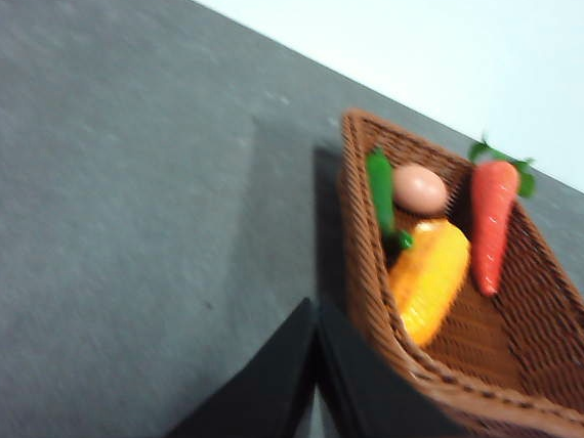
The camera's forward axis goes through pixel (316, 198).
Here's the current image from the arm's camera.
Tell me where the egg is, measured from the fingertips: x, y, z in cm, camera axes x right, y up, z backward.
Answer:
[9.5, 3.7, -31.5]
With x right, y up, z backward as the camera axes, give the position of the green vegetable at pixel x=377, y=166 relative to the gripper's fingertips in cm.
Answer:
[5.3, 5.8, -28.7]
What is the vector from the point where the gripper's fingertips close together to the orange-yellow corn? Camera axes: x right, y up, z backward. Unit: cm.
Answer:
[6.9, -1.9, -17.1]
